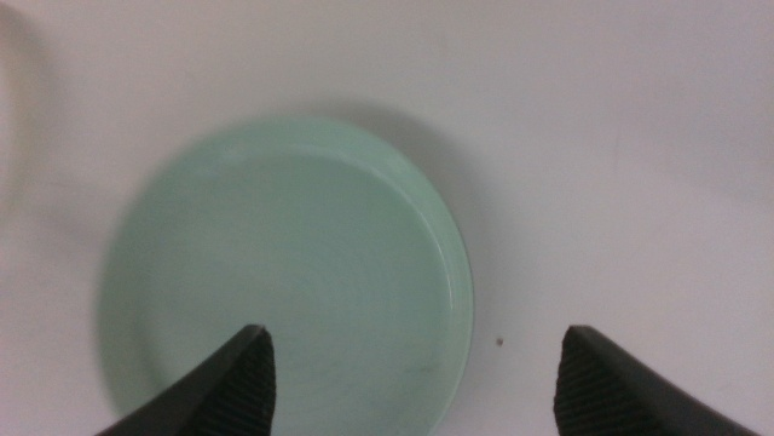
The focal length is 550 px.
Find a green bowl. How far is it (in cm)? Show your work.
Pixel: (284, 279)
Opposite edges: (103, 276), (471, 276)
Apparent span = 471 - 103 = 368 px
Actual span ≈ 19.3 cm
Depth = focal length × actual span / apparent span = 550 × 19.3 / 368 = 28.8 cm
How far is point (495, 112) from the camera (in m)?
0.295
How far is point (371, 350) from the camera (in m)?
0.276
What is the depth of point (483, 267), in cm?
28.0
